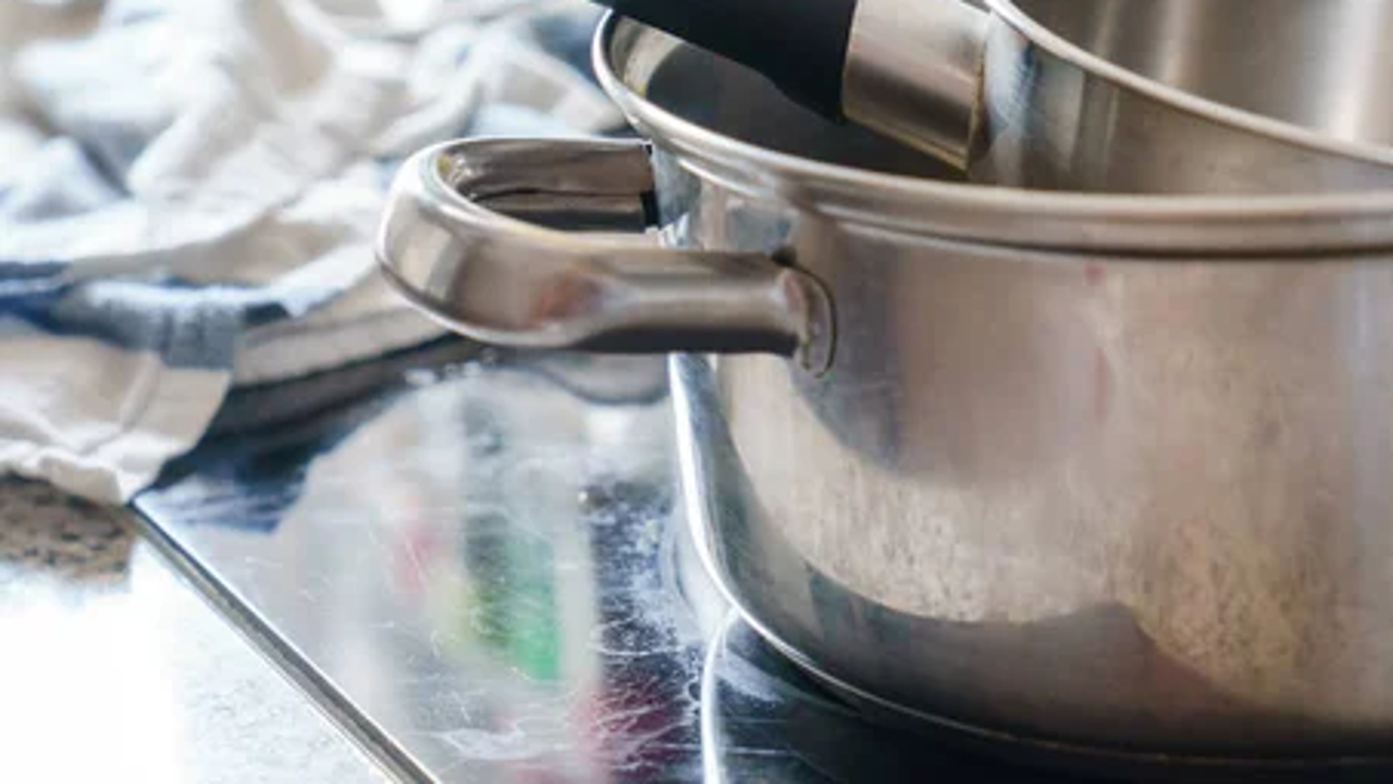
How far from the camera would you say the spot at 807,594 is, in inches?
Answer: 27.7
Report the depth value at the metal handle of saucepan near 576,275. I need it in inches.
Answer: 26.5
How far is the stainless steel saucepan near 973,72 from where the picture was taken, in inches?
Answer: 29.8
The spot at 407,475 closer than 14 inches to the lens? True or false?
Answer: false
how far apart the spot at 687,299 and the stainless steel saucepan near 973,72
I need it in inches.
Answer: 4.0
